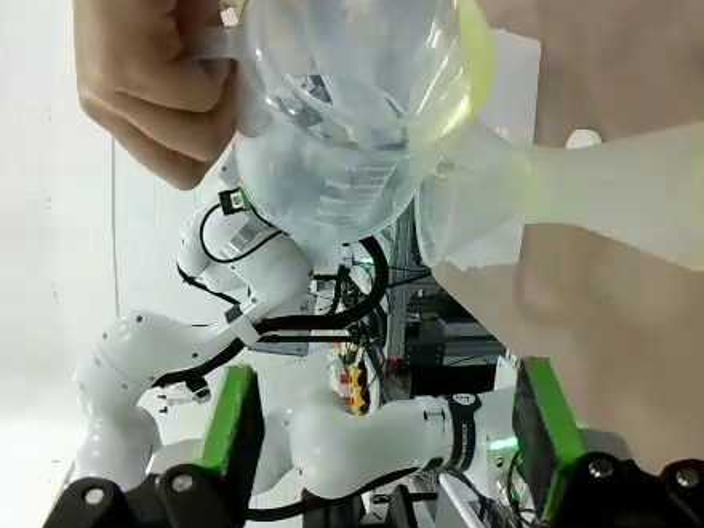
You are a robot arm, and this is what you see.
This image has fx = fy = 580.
Between point column 40, row 396 and the flask at pixel column 647, row 189, the one lying at greater depth is point column 40, row 396.
The camera is separated from point column 698, row 148 by 33 centimetres.
From the viewpoint of this photo, point column 495, row 354 is 227 centimetres away.
Comparing point column 357, row 388 and point column 568, row 242, the smaller distance from the camera belongs to point column 568, row 242.
From the lens, point column 80, row 244 is about 366 centimetres away.
From where the picture was taken, point column 0, row 82 is about 319 centimetres away.
